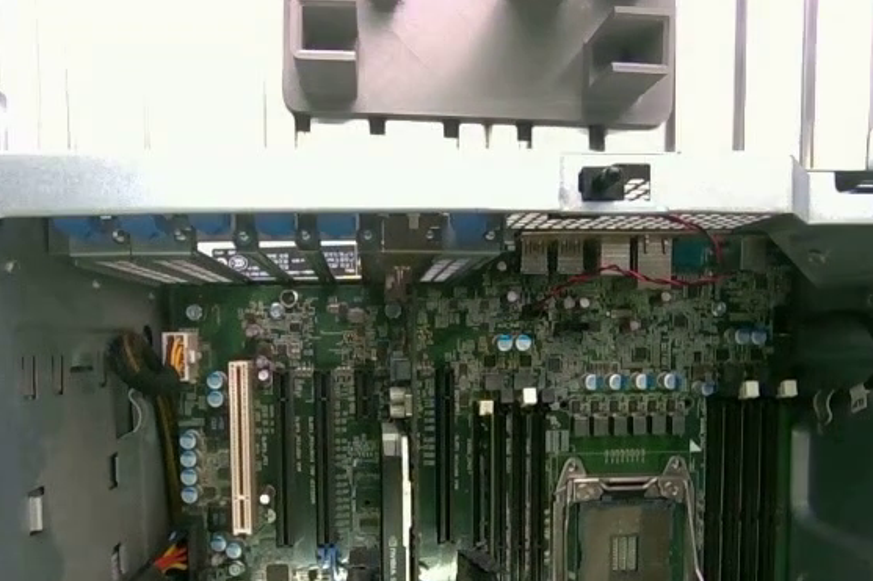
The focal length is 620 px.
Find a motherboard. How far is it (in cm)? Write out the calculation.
Position in the image: (503, 417)
Endpoints: (190, 522), (708, 463)
Size in the image = √((708 - 190)² + (522 - 463)²) = 521 px
True size ≈ 27.0 cm
Depth = focal length · true size / size in the image = 620 · 27.0 / 521 = 32.1 cm
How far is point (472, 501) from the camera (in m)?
0.320
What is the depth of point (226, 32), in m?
0.322
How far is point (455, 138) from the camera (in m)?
0.330
